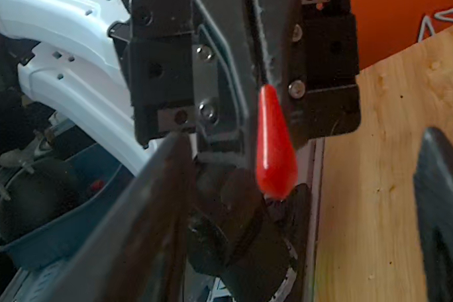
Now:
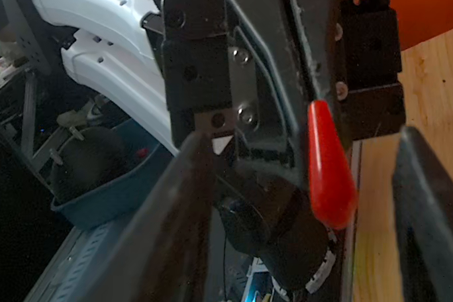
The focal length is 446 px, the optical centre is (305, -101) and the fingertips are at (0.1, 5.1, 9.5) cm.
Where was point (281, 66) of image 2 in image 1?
[238, 59]
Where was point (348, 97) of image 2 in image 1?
[304, 96]
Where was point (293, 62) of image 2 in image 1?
[250, 56]
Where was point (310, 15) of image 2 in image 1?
[270, 14]
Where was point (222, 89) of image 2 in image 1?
[186, 86]
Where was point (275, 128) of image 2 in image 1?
[231, 120]
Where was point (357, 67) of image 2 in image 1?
[316, 69]
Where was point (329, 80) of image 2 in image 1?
[282, 74]
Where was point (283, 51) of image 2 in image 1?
[242, 46]
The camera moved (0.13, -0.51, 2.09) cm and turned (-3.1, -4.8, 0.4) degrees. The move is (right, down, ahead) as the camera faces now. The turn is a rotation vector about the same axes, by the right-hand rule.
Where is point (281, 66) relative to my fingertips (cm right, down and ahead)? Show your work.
Same point in image 1: (238, 59)
Lens distortion: small
With the camera's turn undone = (238, 59) rotated by (3.1, 4.8, -0.4) degrees = (278, 31)
Disparity in y = 31 - 66 = -35 px
Pixels from centre = 31 - (-101) = 132 px
Depth = (focal length · move down - pixels from centre · move ahead) / disparity = (446 · (-0.51) - 132 · 2.09) / (-35) = (-227.46 - 275.88) / (-35) = -503.34 / (-35) = 14.4 cm
Right of the camera ≈ -0.8 cm
Down from the camera ≈ 5.0 cm
Offset = (right, down, depth) - fingertips = (-0.8, 5.0, 14.4) - (0.1, 5.1, 9.5) = (-0.9, -0.1, 4.9) cm
Would closing now pinch that exact spot? no
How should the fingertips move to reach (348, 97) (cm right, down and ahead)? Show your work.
Same point in image 1: (304, 96)
Lens distortion: small
With the camera's turn undone = (304, 96) rotated by (3.1, 4.8, -0.4) degrees = (342, 68)
Disparity in y = 68 - 97 = -29 px
Pixels from centre = 68 - (-101) = 169 px
Depth = (focal length · move down - pixels from centre · move ahead) / disparity = (446 · (-0.51) - 169 · 2.09) / (-29) = (-227.46 - 353.21) / (-29) = -580.67 / (-29) = 20.0 cm
Right of the camera ≈ 1.9 cm
Down from the camera ≈ 8.3 cm
Offset = (right, down, depth) - fingertips = (1.9, 8.3, 20.0) - (0.1, 5.1, 9.5) = (1.8, 3.2, 10.5) cm
Would closing now pinch that exact spot? no
